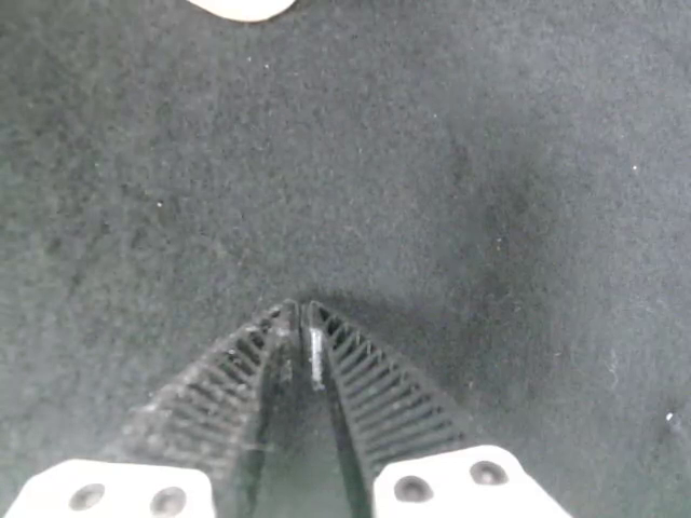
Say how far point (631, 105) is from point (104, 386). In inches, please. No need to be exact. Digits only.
7
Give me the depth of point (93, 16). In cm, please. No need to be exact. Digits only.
12
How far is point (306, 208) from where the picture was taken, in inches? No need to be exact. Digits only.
5
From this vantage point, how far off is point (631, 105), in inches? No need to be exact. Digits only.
6
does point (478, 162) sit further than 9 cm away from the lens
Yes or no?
yes
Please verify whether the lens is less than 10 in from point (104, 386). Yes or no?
yes
